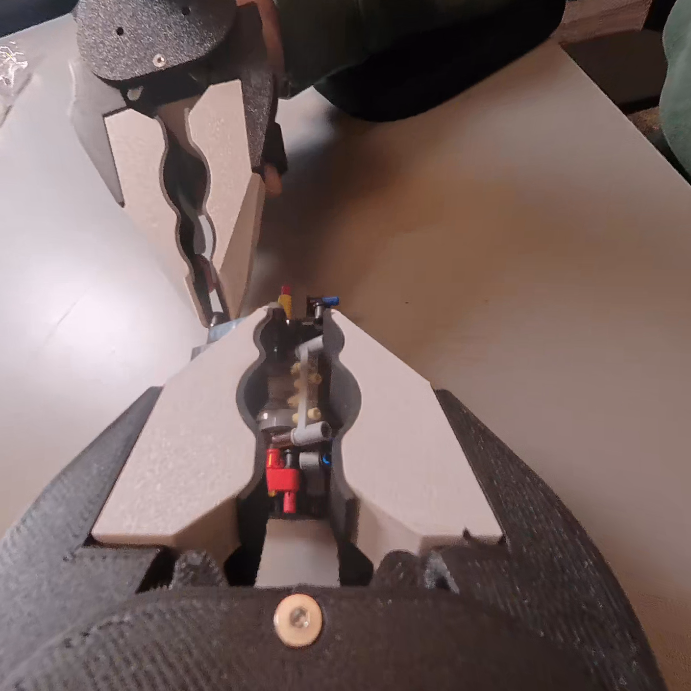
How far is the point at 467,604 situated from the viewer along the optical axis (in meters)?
0.054

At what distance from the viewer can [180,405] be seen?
8.6 centimetres

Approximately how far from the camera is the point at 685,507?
16.6cm

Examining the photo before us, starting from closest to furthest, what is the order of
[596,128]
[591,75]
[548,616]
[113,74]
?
[548,616]
[113,74]
[596,128]
[591,75]

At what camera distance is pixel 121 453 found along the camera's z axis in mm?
73

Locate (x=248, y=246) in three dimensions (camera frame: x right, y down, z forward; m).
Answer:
(-0.044, -0.043, 0.169)

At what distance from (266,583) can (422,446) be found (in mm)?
124

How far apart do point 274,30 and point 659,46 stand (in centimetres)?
37.2

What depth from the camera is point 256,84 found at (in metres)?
0.165

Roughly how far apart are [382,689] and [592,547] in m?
0.042

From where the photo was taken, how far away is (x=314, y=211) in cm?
26.0

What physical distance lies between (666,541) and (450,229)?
0.172 m

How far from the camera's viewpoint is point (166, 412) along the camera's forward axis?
0.273 ft

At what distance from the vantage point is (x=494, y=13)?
29.7 cm

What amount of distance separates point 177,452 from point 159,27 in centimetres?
18.5

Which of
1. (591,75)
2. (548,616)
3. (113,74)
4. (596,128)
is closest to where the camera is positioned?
(548,616)

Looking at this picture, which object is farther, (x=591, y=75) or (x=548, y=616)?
(x=591, y=75)

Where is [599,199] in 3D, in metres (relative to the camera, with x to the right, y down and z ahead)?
(0.137, -0.080, 0.239)

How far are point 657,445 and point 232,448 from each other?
7.07 inches

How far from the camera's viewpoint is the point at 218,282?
165 mm

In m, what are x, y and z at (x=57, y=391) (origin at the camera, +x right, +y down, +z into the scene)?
(-0.174, 0.028, 0.215)
